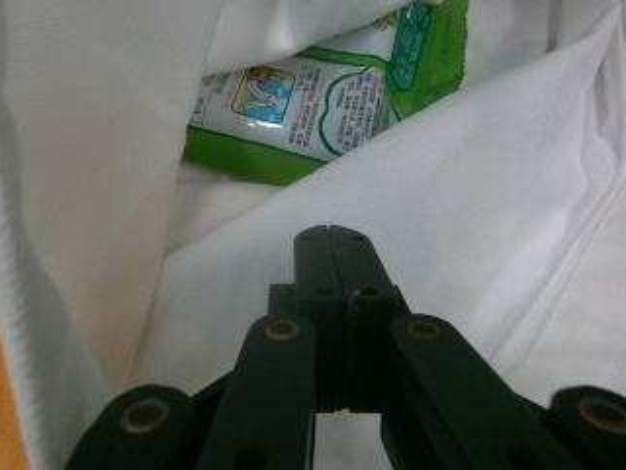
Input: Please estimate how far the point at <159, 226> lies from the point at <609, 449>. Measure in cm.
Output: 9.4
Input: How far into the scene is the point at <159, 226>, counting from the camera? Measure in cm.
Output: 10.4
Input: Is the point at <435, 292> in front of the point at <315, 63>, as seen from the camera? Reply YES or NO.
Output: YES.
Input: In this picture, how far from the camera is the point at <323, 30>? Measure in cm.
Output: 16.5
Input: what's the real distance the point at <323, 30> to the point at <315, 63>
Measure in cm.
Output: 1.2
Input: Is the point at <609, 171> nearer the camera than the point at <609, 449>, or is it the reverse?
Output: point at <609, 449>
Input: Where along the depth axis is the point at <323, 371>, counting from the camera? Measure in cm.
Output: 7.7
